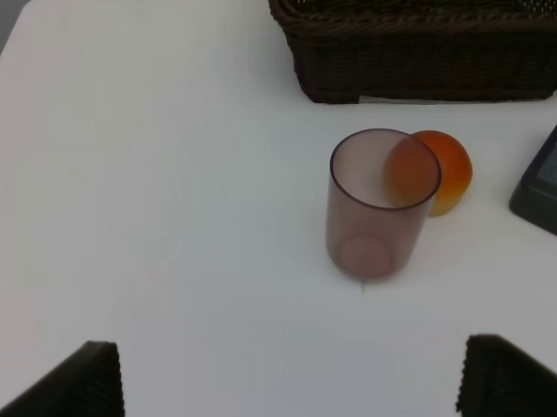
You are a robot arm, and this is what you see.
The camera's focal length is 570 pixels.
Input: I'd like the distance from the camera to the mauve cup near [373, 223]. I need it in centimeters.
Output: Roughly 35.8 cm from the viewpoint.
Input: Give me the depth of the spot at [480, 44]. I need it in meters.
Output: Its depth is about 0.463 m.
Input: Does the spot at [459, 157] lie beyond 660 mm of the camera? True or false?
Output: False
